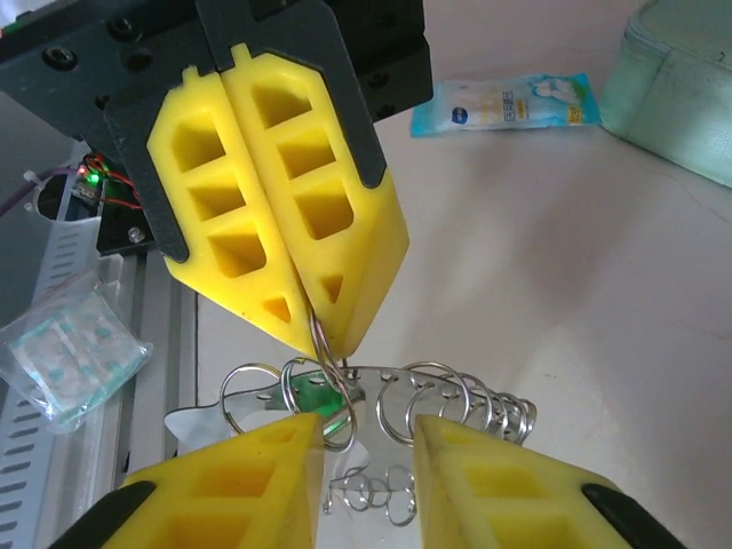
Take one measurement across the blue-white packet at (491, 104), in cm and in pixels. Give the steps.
Real span ≈ 17.5 cm
Edge pixels: (414, 110), (594, 97)
Span in pixels = √((594 − 414)² + (110 − 97)²) = 180 px
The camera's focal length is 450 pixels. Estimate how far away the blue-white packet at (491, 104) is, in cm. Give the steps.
Distance from the camera = focal length × real span / span in pixels = 450 × 17.5 / 180 = 43.8 cm
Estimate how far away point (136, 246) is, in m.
0.367
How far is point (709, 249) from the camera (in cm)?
33.6
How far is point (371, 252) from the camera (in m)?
0.091
